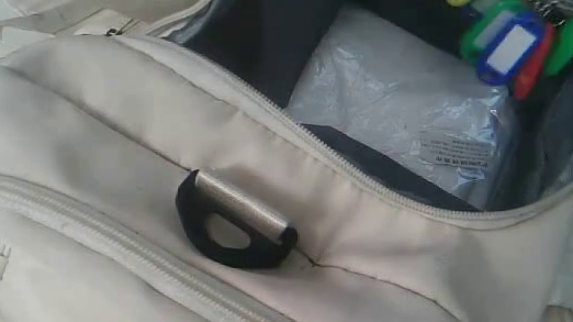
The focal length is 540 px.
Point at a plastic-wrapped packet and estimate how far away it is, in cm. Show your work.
Location: (375, 84)
Edges: (313, 56), (506, 150)
Apparent span = sqrt((506 - 313)**2 + (150 - 56)**2) = 215 px
Actual span ~ 16.7 cm
Depth = focal length * actual span / apparent span = 540 * 16.7 / 215 = 41.9 cm
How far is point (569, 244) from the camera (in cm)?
22.8
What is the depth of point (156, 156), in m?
0.21
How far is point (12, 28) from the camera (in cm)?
39.6
